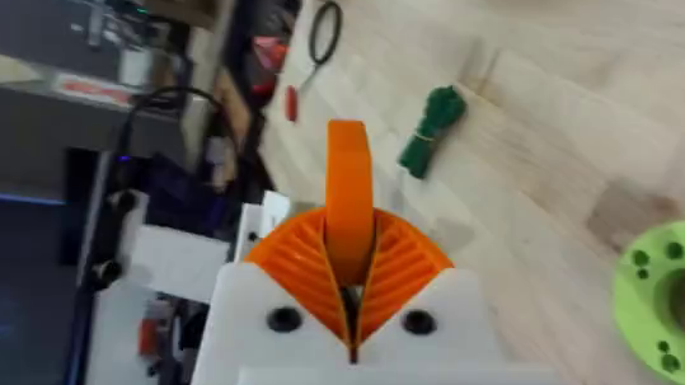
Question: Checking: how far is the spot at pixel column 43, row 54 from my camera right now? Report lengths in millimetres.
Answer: approximately 3213mm

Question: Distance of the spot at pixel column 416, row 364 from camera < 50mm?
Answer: no

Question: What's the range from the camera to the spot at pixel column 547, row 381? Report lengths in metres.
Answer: approximately 0.109m

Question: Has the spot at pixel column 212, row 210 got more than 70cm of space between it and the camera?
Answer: yes

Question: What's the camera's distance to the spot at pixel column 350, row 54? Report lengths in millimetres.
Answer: approximately 704mm

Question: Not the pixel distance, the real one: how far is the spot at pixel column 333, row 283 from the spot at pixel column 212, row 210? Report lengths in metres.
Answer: approximately 1.060m

